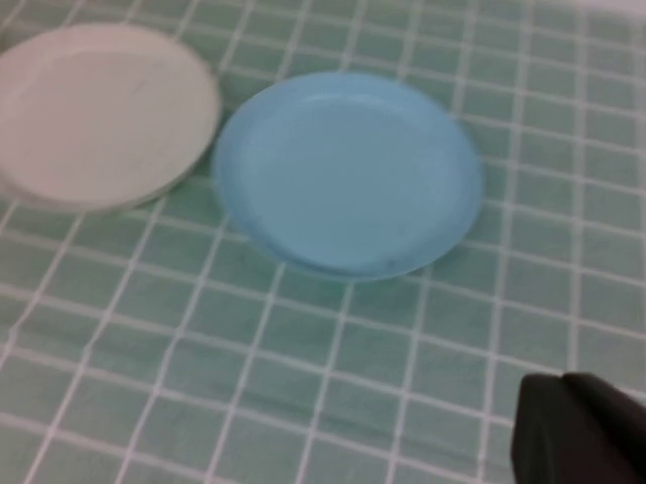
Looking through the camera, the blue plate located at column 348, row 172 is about 45.6 cm away.
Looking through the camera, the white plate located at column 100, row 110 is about 46.9 cm away.
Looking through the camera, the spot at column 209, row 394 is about 36.7 cm away.
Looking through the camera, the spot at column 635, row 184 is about 46.3 cm away.
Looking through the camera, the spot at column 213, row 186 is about 44.5 cm away.
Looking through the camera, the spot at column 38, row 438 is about 35.2 cm away.
